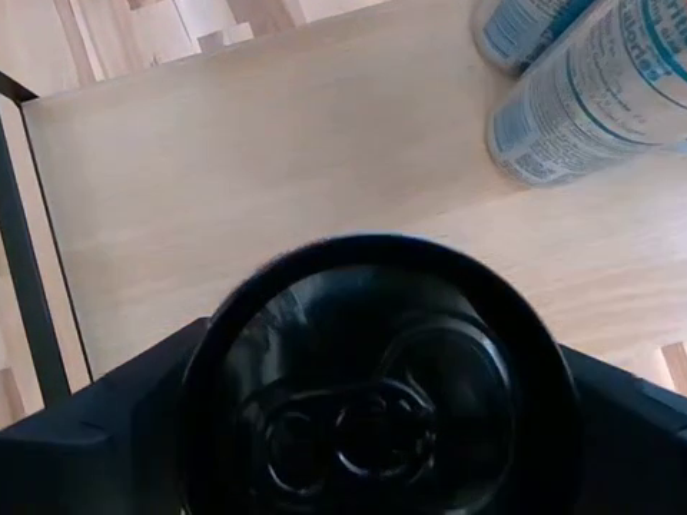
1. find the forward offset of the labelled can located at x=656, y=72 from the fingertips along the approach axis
2.9 cm or so.
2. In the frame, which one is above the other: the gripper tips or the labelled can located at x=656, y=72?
In the frame, the labelled can located at x=656, y=72 is above the gripper tips.
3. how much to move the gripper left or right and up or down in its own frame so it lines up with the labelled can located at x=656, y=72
Go 7.4 cm to the right and 5.9 cm up.
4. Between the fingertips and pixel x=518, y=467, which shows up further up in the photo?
The fingertips are further up in the photo.
